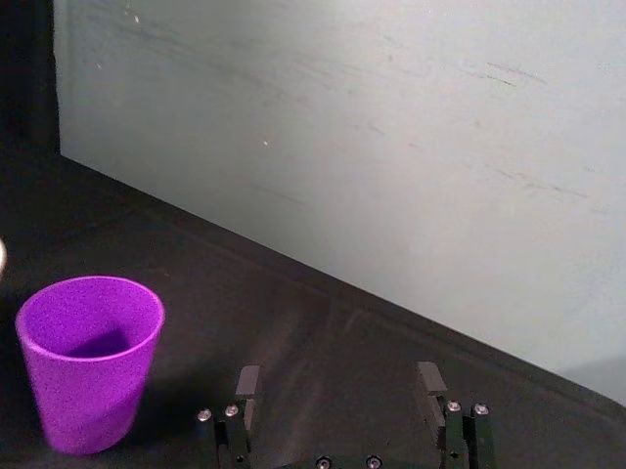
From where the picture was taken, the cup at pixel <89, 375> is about 17.1 cm away.
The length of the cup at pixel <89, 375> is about 9.6 cm.
